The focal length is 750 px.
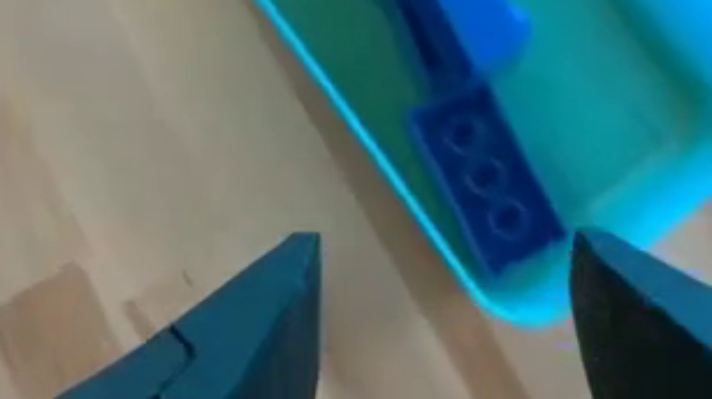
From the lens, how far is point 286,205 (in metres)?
0.281

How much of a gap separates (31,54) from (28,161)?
41 millimetres

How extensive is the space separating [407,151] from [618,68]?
0.289 feet

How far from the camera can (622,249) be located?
97mm

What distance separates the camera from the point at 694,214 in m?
0.284

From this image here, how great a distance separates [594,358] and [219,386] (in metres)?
0.052

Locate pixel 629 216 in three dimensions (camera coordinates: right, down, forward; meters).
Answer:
(0.094, 0.006, 0.256)

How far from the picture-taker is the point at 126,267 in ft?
0.909

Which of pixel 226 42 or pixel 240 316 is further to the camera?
pixel 226 42

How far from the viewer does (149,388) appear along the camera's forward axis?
0.213ft

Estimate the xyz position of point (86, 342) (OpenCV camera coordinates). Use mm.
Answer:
(-95, 50, 274)

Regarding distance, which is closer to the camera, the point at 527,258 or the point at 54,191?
the point at 527,258

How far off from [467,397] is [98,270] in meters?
0.141

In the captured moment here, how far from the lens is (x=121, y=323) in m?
0.275

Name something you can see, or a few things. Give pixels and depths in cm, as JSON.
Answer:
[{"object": "teal bin", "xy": [683, 61], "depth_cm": 27.3}]

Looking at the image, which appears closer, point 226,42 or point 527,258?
point 527,258

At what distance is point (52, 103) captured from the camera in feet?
0.927

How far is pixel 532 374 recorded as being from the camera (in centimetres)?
27.8
